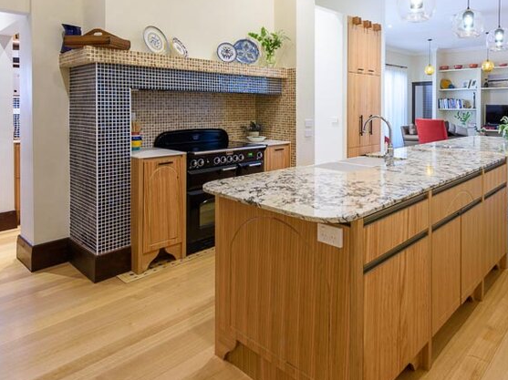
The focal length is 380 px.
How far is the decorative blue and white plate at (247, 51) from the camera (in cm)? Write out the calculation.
Edge pixels: (235, 51), (260, 51)
Real size: about 25.3 cm
Size in pixels = 260 - 235 = 25 px
Distance = focal length * real size / size in pixels = 380 * 25.3 / 25 = 384.6 cm
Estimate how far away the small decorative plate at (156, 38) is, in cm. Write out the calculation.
Edge pixels: (155, 26), (155, 53)
Real size: about 22.9 cm
Size in pixels = 53 - 26 = 27 px
Distance = focal length * real size / size in pixels = 380 * 22.9 / 27 = 322.3 cm
